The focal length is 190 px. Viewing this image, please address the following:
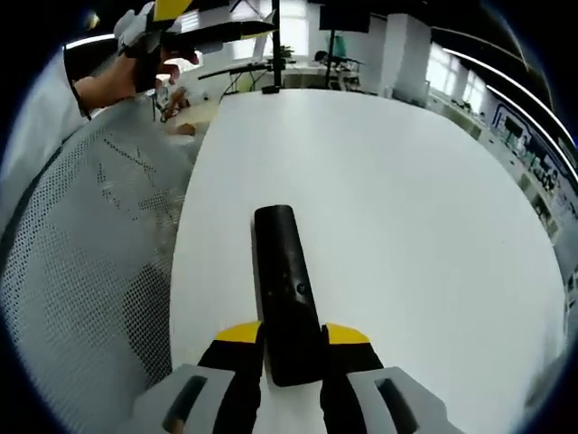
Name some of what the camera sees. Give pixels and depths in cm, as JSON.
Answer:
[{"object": "white table", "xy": [406, 226], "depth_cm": 18.8}, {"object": "black remote control", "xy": [282, 289], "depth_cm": 12.5}]

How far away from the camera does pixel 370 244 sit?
17.3 centimetres

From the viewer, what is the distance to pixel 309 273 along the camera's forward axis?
0.16 metres

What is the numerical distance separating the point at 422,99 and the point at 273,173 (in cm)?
248.5

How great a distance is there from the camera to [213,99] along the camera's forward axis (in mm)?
2702

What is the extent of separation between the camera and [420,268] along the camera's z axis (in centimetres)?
15.6

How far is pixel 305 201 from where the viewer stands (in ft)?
0.68

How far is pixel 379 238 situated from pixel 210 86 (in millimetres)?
3824

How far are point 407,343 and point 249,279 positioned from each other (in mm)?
146

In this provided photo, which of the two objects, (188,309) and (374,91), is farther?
(374,91)

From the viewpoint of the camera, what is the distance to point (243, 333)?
0.09 m

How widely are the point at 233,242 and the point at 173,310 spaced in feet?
0.28

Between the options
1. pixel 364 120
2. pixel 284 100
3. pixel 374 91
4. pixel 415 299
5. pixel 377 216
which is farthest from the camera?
pixel 374 91

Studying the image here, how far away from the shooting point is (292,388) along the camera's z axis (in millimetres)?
100

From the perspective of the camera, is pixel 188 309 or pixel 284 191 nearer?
pixel 188 309

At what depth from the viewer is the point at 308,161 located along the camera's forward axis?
25.3cm

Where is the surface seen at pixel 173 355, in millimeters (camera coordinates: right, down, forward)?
(-93, 100, 107)

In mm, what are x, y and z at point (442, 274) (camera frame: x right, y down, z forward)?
(160, 46, 151)
